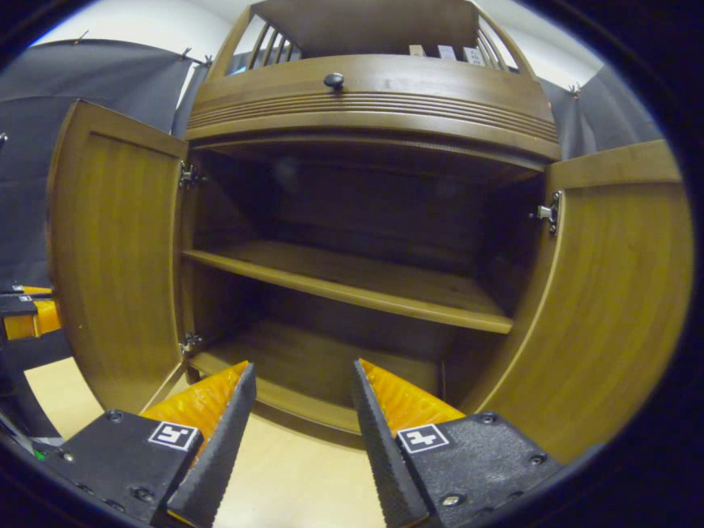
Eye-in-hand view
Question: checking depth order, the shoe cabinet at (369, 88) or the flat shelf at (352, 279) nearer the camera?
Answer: shoe cabinet

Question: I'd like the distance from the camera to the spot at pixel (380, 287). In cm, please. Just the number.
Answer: 37.2

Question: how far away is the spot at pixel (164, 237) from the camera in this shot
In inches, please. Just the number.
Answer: 12.5

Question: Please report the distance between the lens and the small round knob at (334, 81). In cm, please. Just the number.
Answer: 24.1

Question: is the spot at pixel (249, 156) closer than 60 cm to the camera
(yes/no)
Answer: Yes

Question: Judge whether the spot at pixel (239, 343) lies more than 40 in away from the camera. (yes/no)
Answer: No

